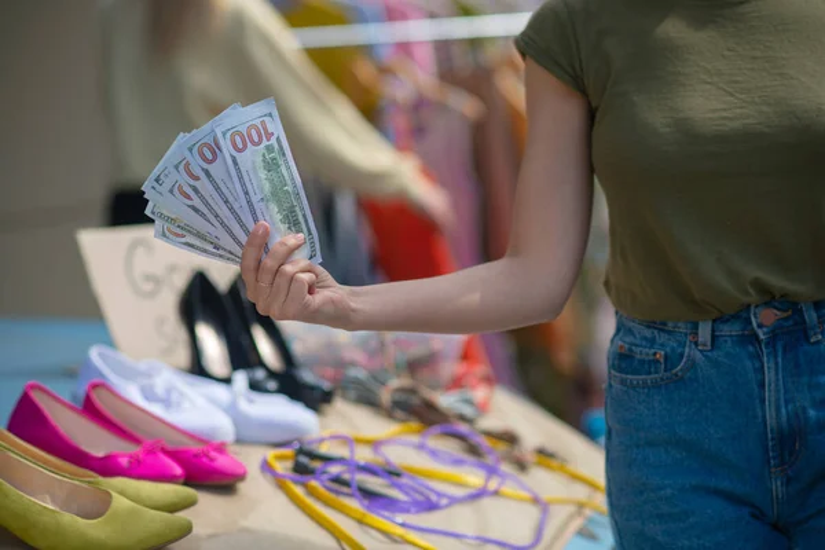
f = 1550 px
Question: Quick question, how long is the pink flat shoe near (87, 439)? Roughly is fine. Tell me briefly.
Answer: Roughly 0.2 m.

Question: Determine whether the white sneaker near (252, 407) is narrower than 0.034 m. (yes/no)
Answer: No.

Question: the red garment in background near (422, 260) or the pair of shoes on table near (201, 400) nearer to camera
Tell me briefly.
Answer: Should be the pair of shoes on table.

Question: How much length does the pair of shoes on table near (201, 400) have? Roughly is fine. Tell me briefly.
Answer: Roughly 0.3 m.

